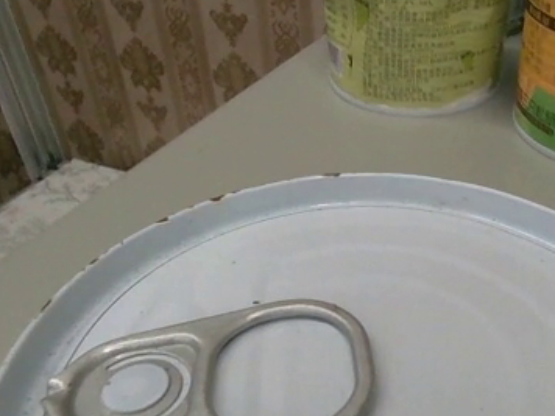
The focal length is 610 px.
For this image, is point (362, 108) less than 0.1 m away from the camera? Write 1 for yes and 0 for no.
0
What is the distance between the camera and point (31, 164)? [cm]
97.0 cm
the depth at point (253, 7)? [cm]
66.3 cm
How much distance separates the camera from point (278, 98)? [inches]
10.0 in
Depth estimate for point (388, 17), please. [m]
0.212 m
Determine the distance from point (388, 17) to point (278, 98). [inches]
2.4 in
